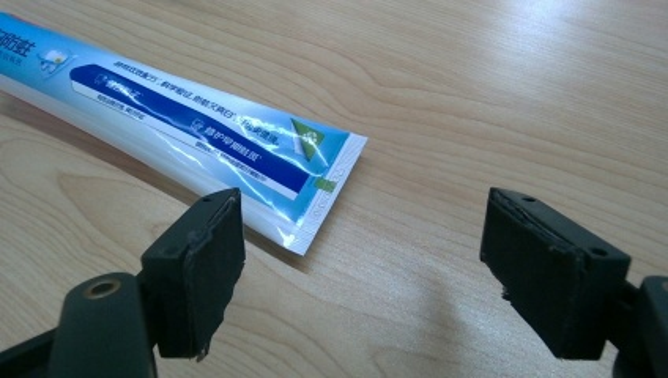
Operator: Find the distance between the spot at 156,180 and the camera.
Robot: 6 inches
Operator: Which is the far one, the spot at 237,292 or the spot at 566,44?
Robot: the spot at 566,44
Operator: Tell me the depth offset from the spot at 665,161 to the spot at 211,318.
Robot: -3 inches
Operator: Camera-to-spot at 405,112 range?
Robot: 7 inches
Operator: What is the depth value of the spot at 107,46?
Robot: 8 inches
